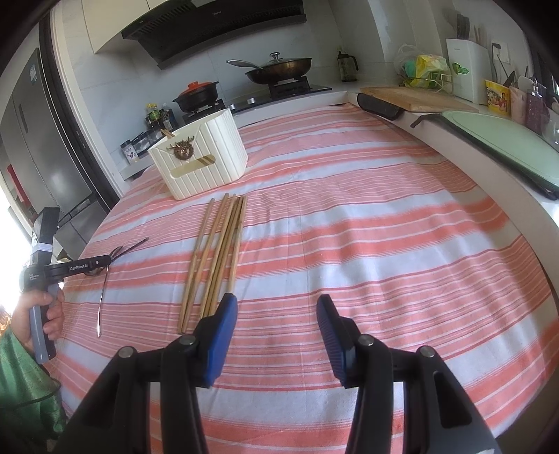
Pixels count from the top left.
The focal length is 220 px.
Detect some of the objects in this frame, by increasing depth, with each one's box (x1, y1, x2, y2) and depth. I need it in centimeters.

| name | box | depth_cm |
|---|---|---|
| wooden chopstick | [199, 196, 237, 319] | 20.0 |
| wooden chopstick | [177, 198, 215, 334] | 20.4 |
| wooden chopstick | [208, 197, 242, 315] | 20.5 |
| wooden chopstick | [227, 195, 247, 293] | 20.9 |
| wooden chopstick | [182, 193, 229, 332] | 23.1 |
| wooden cutting board | [361, 87, 479, 113] | 31.9 |
| white plastic box | [148, 109, 248, 200] | 35.0 |
| frying pan | [227, 52, 312, 85] | 69.4 |
| black pot | [173, 81, 219, 113] | 80.1 |

